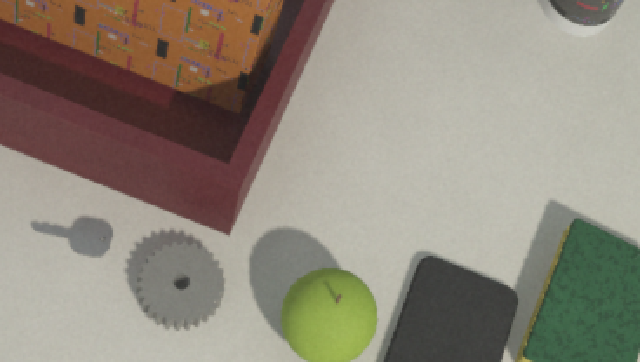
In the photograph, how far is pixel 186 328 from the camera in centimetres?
74.9

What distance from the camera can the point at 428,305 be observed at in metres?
0.779

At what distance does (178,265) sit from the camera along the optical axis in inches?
29.76

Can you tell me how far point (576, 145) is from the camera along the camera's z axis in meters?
0.863

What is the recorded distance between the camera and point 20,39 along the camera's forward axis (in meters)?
0.822

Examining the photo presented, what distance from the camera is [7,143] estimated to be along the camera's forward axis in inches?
30.80

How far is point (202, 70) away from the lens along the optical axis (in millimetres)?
790

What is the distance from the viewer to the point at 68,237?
2.512 feet

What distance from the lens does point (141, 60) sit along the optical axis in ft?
2.633
